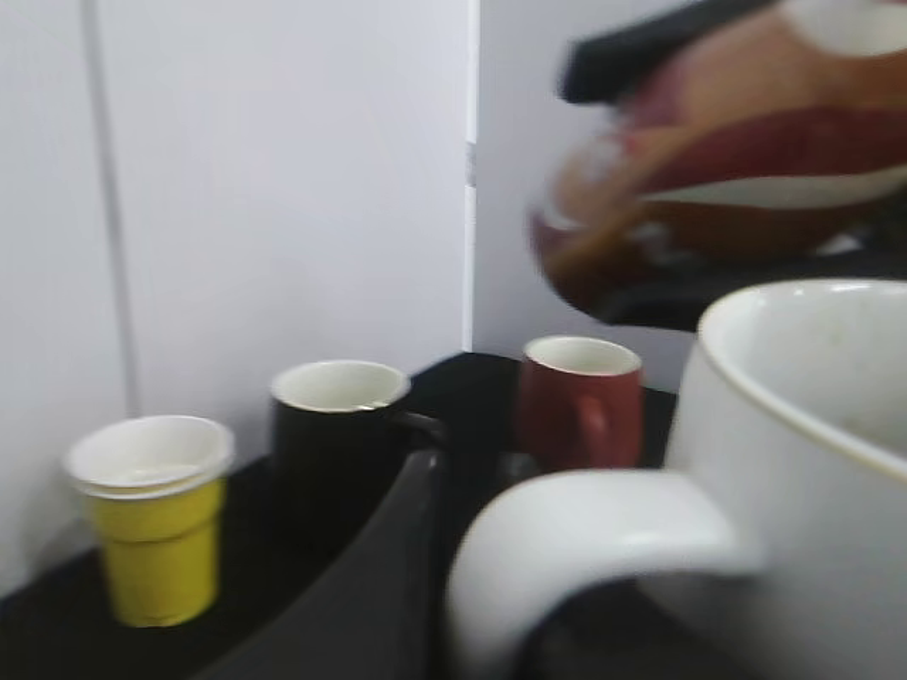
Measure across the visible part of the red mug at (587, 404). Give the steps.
Real span ≈ 9.4 cm
Endpoints: (516, 404), (644, 404)
Apparent span = 644 − 516 = 128 px
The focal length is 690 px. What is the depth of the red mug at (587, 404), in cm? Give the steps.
Depth = focal length × real span / apparent span = 690 × 9.4 / 128 = 50.7 cm
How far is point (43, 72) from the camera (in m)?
0.350
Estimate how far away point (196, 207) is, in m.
0.440
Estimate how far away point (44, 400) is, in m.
0.371
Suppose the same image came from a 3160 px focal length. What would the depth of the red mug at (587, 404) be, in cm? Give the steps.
Depth = focal length × real span / apparent span = 3160 × 9.4 / 128 = 232.1 cm
